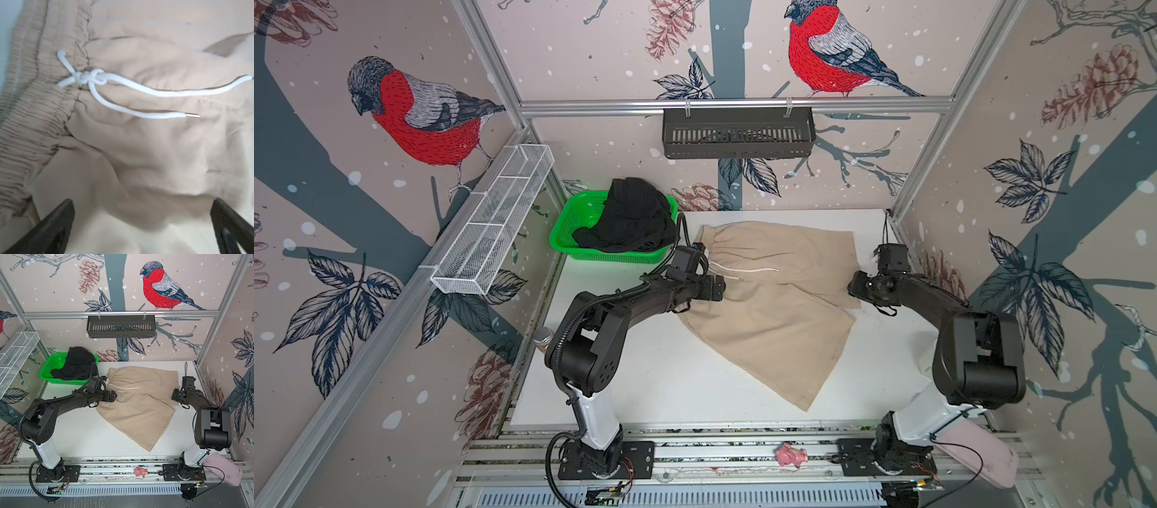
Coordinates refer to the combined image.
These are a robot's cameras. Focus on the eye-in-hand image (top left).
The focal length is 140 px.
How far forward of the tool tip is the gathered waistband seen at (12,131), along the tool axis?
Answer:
approx. 0.048 metres
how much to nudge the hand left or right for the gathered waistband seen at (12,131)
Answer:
left: 0.112 metres
